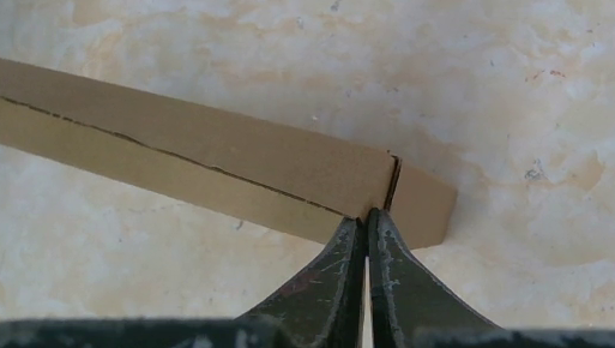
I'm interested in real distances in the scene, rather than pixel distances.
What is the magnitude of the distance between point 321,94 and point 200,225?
0.353ft

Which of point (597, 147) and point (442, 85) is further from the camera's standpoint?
point (442, 85)

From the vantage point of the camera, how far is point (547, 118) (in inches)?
10.10

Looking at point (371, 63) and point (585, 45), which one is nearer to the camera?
point (585, 45)

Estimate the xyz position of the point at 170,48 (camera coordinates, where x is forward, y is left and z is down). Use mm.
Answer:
(355, 89, -83)

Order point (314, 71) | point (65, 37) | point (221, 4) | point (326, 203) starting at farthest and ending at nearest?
point (65, 37), point (221, 4), point (314, 71), point (326, 203)

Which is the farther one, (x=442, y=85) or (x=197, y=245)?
(x=197, y=245)

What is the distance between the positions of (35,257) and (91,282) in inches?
1.95

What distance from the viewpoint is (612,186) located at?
0.240 meters

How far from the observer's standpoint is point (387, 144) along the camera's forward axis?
0.946ft

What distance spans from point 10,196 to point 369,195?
1.073 ft

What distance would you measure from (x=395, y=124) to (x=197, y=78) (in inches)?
5.33

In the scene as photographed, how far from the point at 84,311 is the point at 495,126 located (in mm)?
276

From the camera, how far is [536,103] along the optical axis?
26.0cm

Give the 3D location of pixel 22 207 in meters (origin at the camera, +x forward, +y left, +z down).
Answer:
(0.383, 0.191, 0.022)

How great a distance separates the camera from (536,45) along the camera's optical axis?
0.263 meters

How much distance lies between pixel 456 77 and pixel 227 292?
0.180 meters

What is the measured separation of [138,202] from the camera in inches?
13.65

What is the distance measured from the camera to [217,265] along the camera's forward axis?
31.9 centimetres

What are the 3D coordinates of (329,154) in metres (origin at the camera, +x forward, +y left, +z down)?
(0.163, -0.007, -0.006)

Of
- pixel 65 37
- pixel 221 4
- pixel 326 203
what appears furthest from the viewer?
pixel 65 37

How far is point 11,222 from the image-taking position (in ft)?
1.260

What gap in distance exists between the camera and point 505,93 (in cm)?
26.6
